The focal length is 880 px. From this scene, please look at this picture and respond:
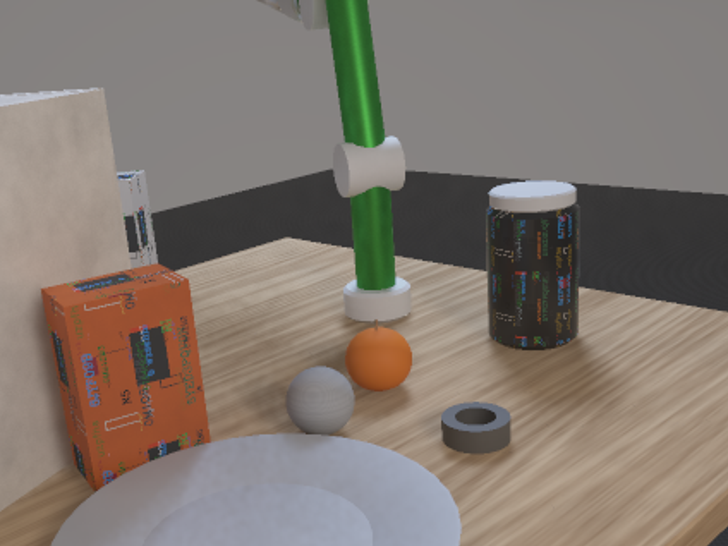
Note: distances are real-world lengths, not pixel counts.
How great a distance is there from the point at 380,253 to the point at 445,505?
0.433 metres

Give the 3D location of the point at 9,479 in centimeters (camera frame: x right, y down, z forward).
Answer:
(-26.7, 15.6, 63.9)

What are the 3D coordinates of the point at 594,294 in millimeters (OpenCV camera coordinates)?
(261, 25, 1029)

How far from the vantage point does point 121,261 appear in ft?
2.465

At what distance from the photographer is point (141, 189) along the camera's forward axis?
88.5 centimetres

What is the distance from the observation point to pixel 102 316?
2.034 ft

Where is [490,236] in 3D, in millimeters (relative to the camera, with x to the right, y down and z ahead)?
(121, -35, 869)

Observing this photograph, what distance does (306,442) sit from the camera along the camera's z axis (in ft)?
2.231

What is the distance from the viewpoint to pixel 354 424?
0.739m

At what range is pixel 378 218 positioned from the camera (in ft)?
3.159

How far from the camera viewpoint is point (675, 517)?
0.581 meters

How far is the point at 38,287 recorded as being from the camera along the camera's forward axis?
0.661 m

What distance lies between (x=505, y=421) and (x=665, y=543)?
0.162 m

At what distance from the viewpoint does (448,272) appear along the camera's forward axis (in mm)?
1157
